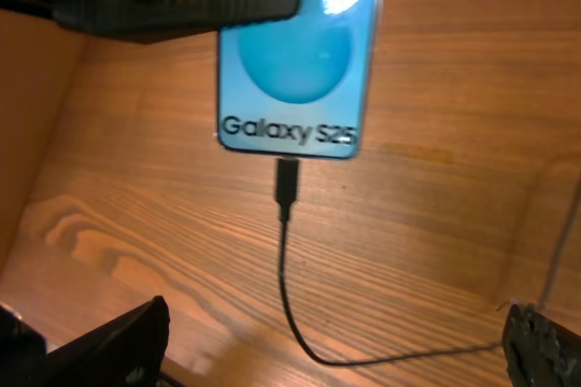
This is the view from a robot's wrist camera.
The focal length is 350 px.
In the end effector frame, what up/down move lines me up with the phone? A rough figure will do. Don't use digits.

Up: sixty millimetres.

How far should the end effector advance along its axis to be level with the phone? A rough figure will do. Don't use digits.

Ninety-seven millimetres.

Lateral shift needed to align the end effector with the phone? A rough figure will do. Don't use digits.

Left: twenty millimetres.

